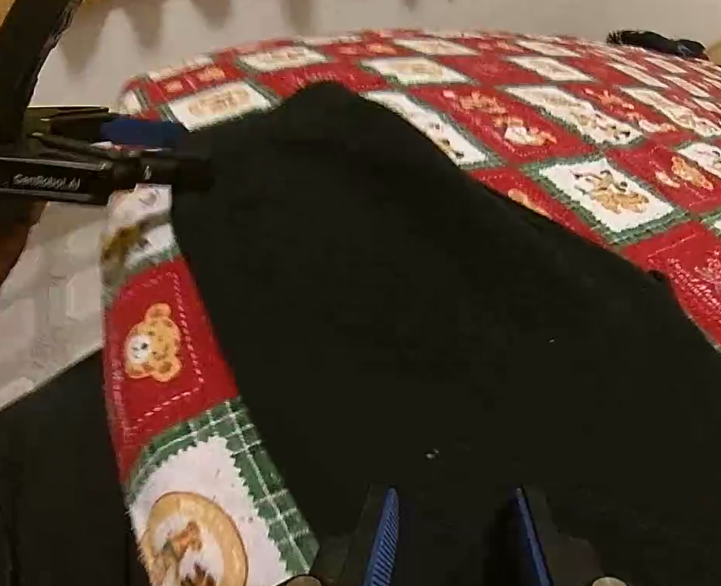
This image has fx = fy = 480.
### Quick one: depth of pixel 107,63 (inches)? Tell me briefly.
In camera coordinates, pixel 107,63 has a depth of 39.9 in.

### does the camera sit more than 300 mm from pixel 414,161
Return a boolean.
False

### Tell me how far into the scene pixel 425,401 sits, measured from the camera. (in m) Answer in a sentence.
Seen from the camera, pixel 425,401 lies at a depth of 0.145 m.

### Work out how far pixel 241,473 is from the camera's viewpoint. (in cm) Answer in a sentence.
From where the picture was taken, pixel 241,473 is about 13.3 cm away.

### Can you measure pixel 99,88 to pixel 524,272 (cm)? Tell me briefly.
As the crow flies, pixel 99,88 to pixel 524,272 is 127.9 cm.

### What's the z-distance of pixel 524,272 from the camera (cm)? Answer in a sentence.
The estimated depth of pixel 524,272 from the camera is 18.0 cm.

